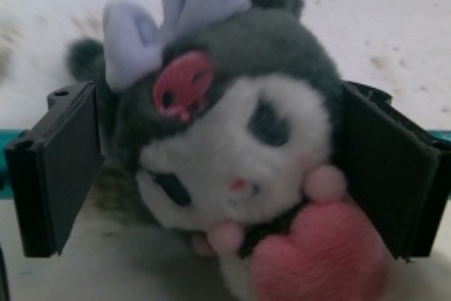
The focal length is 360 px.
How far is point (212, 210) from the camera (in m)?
0.085
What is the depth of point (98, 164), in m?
0.101
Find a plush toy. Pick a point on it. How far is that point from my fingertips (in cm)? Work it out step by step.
Where the fingertips would meet: pixel (212, 126), depth ≈ 11.4 cm
Plush toy: pixel (218, 83), depth ≈ 8.3 cm
Ahead = object depth - fingertip depth = 8.3 - 11.4 = -3.1 cm
Right of the fingertips ≈ -0.1 cm
Down from the fingertips ≈ -1.2 cm
Total distance = √(ahead² + right² + down²) = √((-3.1)² + (-0.1)² + (-1.2)²) = 3.3 cm
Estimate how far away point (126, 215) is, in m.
0.121
